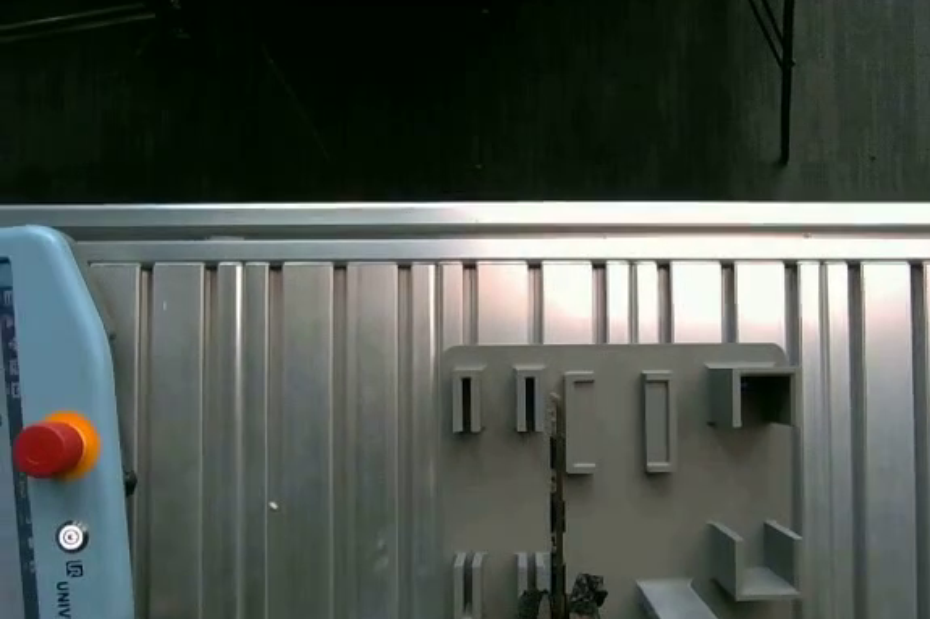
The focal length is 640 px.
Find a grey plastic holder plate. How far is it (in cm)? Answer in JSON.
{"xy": [655, 472], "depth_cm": 38.3}
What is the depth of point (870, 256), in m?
0.395
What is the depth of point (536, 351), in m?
0.385
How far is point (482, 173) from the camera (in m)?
1.210
